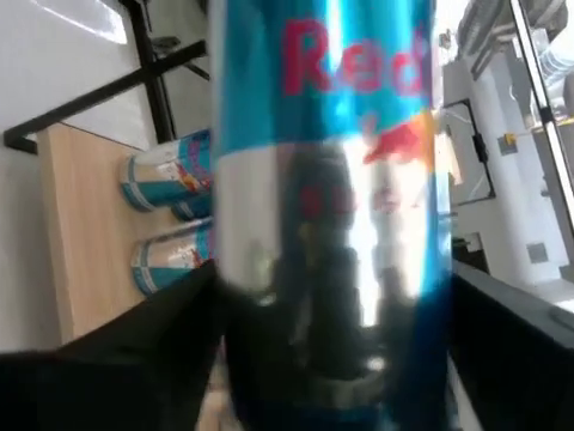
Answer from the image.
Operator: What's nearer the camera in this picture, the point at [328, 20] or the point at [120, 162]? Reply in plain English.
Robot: It's the point at [328, 20].
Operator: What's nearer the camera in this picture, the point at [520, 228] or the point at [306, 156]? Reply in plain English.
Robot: It's the point at [306, 156].
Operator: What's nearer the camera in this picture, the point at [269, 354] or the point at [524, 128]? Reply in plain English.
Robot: It's the point at [269, 354].
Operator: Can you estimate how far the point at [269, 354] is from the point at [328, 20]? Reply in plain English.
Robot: Close to 6.7 cm.
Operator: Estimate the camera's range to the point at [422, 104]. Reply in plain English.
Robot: Approximately 7.8 cm.
